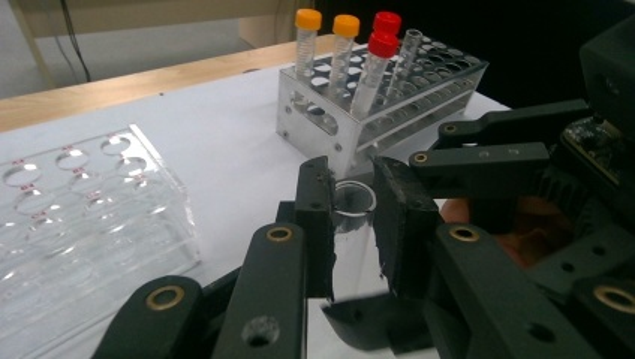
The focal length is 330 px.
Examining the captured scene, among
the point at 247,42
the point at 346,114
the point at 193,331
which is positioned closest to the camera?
the point at 193,331

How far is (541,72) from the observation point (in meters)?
0.898

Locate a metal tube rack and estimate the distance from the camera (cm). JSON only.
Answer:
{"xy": [426, 90], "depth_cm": 31.4}

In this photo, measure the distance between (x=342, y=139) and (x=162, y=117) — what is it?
0.660ft

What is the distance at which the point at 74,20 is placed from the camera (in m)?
1.191

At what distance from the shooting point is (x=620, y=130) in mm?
100

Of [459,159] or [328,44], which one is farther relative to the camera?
[328,44]

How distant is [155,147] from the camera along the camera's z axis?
1.028 feet

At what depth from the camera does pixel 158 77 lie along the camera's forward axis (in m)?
0.447

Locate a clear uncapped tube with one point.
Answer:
[352, 204]

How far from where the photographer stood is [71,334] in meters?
0.188

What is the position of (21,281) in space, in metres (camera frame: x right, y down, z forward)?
(-0.138, 0.048, 0.151)

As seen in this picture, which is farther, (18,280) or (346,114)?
(346,114)

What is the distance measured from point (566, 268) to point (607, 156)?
0.045 meters

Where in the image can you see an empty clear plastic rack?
(81, 225)

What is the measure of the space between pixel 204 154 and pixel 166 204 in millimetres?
143

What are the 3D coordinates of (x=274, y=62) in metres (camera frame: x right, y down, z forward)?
(-0.069, -0.192, 0.528)

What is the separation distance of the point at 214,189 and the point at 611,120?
0.853ft

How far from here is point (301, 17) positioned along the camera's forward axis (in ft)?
0.878

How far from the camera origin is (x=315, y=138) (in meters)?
0.309
